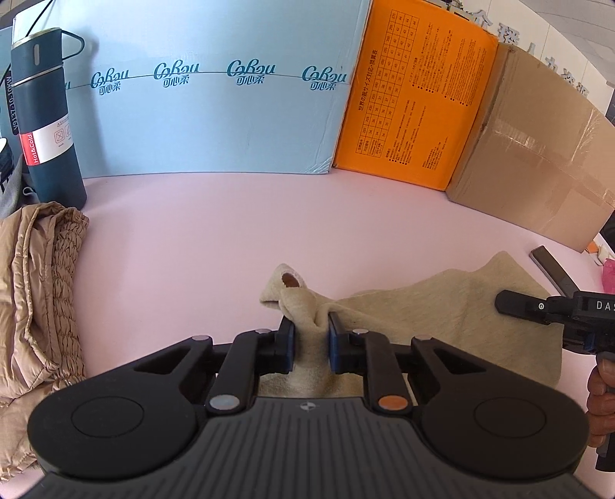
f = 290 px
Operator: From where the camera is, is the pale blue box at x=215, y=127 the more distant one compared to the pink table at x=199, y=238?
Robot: yes
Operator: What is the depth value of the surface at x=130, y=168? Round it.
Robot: 13 inches
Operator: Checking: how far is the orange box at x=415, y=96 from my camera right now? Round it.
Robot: 14 inches
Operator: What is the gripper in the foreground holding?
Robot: A piece of beige fabric
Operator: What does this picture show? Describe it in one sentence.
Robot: A black two-fingered gripper pinches a piece of beige fabric over a pink table, with blue, orange and brown boxes, a dark flask and a quilted tan item around it.
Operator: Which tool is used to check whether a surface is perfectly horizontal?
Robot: A spirit level
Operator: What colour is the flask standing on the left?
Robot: Dark blue
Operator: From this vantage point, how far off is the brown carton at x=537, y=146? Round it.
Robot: 13 inches
